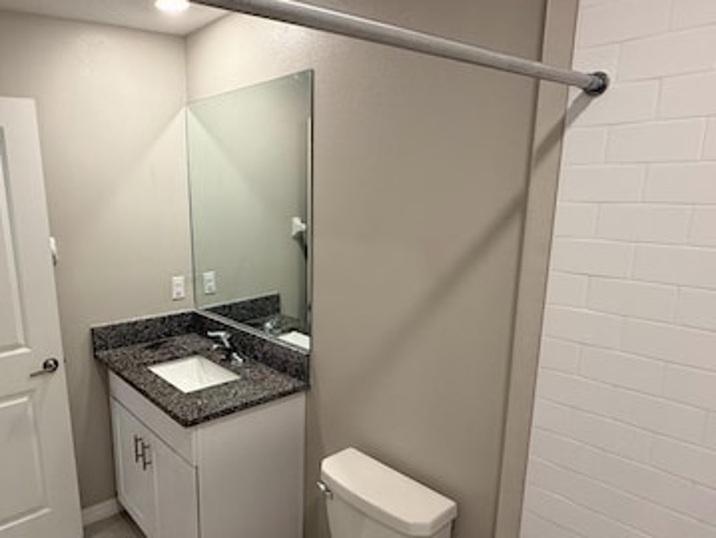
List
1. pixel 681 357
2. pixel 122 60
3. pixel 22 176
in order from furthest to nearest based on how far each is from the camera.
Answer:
pixel 122 60
pixel 22 176
pixel 681 357

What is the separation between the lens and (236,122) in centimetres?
213

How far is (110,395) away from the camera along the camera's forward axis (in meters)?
2.18

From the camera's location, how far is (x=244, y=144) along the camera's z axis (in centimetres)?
211

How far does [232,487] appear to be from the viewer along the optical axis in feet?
5.83

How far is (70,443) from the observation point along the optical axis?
2.02 meters

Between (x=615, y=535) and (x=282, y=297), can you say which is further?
(x=282, y=297)

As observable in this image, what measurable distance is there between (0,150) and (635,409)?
2.03 metres

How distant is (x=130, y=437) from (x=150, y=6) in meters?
1.67

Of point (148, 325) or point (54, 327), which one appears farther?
point (148, 325)

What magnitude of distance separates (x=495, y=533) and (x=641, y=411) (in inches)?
20.8

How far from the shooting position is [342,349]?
1848 millimetres

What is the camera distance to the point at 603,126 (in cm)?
120

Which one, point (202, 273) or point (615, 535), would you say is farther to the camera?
point (202, 273)

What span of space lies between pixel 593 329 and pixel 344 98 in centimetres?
98

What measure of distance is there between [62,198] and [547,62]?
1.76 m

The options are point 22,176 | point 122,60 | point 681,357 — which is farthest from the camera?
point 122,60

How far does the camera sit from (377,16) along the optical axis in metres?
1.61

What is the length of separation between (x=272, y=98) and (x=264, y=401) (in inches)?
43.2

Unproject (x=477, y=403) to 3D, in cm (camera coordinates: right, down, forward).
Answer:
(30, 37, 150)

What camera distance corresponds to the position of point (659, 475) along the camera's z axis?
1.18m

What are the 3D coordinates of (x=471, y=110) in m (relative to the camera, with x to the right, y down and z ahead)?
(0.26, -0.39, 1.44)

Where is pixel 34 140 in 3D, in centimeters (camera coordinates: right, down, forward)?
(-119, -47, 178)
